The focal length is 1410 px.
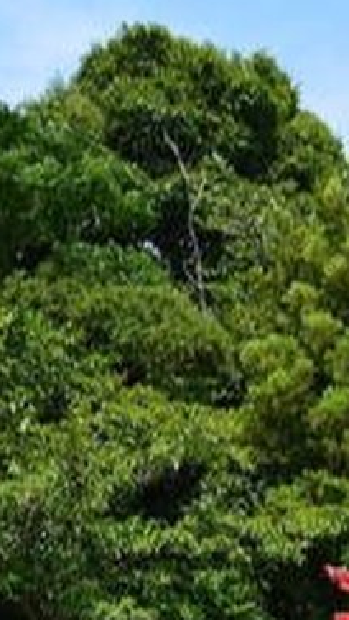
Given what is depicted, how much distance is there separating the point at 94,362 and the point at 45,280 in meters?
2.28

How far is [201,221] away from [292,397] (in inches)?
208

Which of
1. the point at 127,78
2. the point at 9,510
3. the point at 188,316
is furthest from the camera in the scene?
the point at 127,78

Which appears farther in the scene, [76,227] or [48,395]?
[76,227]

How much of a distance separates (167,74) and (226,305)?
425 cm

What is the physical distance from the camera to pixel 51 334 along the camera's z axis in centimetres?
1567

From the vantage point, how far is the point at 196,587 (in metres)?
13.2

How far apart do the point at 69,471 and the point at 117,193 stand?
707cm

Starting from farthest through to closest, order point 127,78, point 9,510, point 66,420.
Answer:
point 127,78 → point 66,420 → point 9,510

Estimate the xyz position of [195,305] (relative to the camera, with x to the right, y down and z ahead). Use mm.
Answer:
(273, -63, 18757)

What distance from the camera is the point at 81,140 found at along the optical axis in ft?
63.4

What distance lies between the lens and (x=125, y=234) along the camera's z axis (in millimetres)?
20011

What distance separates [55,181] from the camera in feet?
59.6

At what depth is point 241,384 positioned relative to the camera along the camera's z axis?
685 inches

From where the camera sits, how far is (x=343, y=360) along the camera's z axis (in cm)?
1545

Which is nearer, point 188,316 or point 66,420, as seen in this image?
point 66,420

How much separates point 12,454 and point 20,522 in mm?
930

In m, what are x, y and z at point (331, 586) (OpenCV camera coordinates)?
(1.80, 3.16, 15.90)

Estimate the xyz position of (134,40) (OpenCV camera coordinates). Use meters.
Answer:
(-0.61, -4.06, 21.85)

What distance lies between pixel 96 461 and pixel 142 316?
451 cm

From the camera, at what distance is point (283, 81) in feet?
73.0

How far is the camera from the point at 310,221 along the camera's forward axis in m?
17.5

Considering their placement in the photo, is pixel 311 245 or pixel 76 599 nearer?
pixel 76 599
